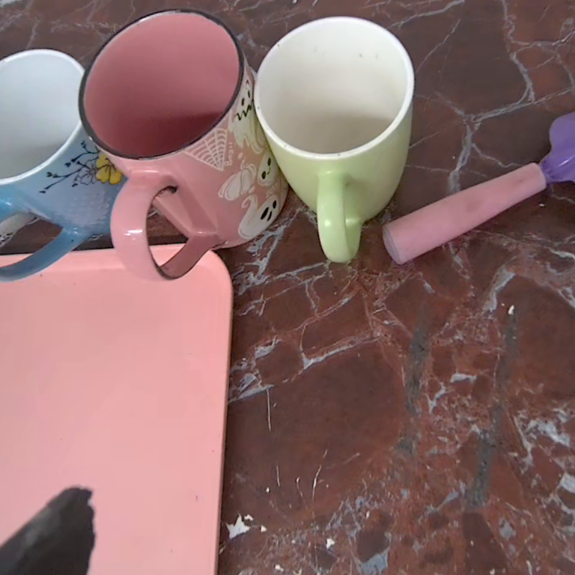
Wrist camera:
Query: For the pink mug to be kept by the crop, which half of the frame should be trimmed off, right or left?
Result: right
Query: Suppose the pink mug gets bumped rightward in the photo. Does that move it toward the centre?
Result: yes
